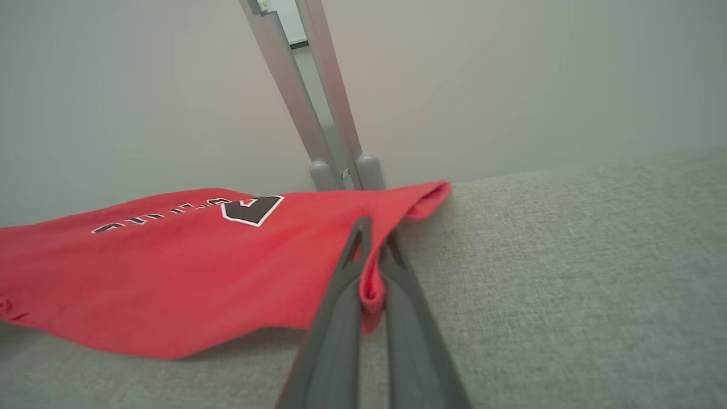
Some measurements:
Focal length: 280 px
Between the metal post at (296, 104) and the pale wall at (511, 85), how far is it? In centimetres, please. Round it. -> 32
Estimate how far from the lens the metal post at (296, 104) is. In centimetres, please. Round it. -> 43
What is the distance between the camera and pixel (166, 78)? In centimetres, please. Round it. -> 41
the depth at the pale wall at (511, 85)? In centimetres, please. Round it. -> 39
which is deeper pixel (326, 63) or pixel (54, 157) -> pixel (54, 157)
how much behind pixel (631, 309) is pixel (324, 105)
In centimetres, please. Round it. -> 31
How much distance separates the camera from pixel (673, 216)? In centimetres, please. Round it. -> 15
How far off is pixel (598, 22) from whoever took this picture? In centimetres, please. Round it. -> 34
